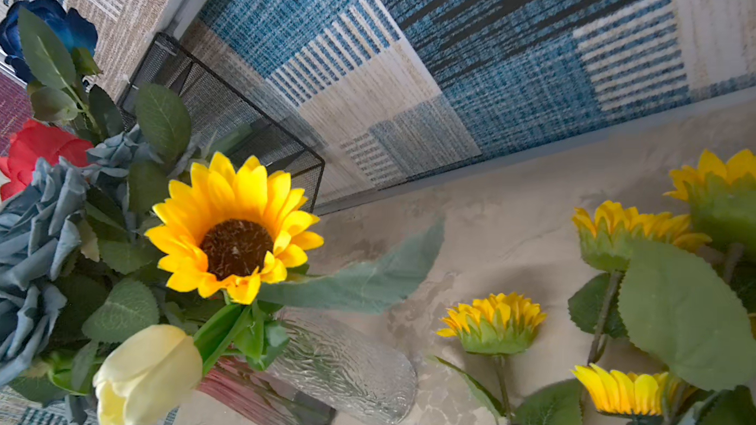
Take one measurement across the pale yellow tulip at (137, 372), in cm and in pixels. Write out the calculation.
Physical size ≈ 3.1 cm
Opposite edges: (118, 347), (169, 411)
Size in the image = √((169 - 118)² + (411 - 347)²) = 82 px
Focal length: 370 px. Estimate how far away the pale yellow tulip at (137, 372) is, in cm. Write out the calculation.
Depth = focal length · physical size / size in the image = 370 · 3.1 / 82 = 14.0 cm
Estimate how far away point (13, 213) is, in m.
0.220
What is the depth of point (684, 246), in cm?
27.3
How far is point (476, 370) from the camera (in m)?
0.372
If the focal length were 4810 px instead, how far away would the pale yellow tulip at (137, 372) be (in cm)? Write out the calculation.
Depth = focal length · physical size / size in the image = 4810 · 3.1 / 82 = 181.8 cm
